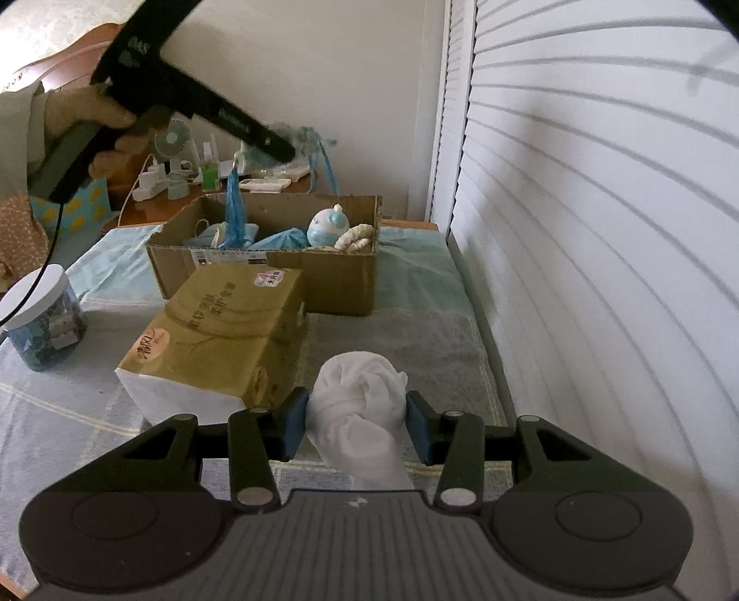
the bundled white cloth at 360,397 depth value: 125 mm
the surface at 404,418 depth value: 126 mm
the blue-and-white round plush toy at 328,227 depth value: 348 mm
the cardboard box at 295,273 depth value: 262 mm
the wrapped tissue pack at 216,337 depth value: 200 mm
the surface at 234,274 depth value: 257 mm
